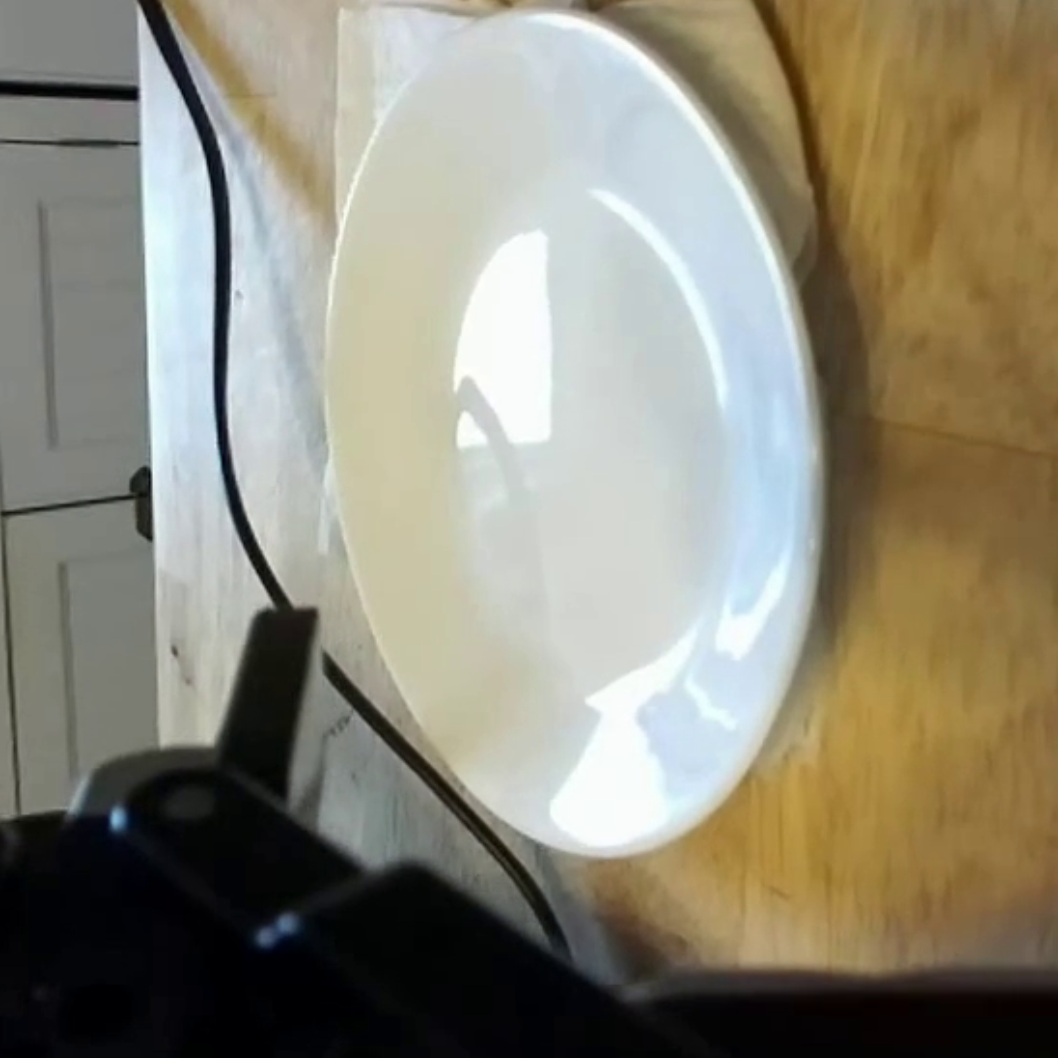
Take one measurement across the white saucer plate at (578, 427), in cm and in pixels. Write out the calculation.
Physical size: about 17.0 cm
Edges: (547, 6), (604, 856)
Size in the image = sqrt((604 - 547)^2 + (856 - 6)^2) = 852 px
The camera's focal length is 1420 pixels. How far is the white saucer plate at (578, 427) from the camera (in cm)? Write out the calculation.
Distance = focal length * physical size / size in the image = 1420 * 17.0 / 852 = 28.3 cm
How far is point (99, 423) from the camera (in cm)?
146.1
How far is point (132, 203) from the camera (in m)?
1.44
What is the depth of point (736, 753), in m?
0.25
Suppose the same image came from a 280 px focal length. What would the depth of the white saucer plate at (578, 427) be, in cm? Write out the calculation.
Distance = focal length * physical size / size in the image = 280 * 17.0 / 852 = 5.6 cm
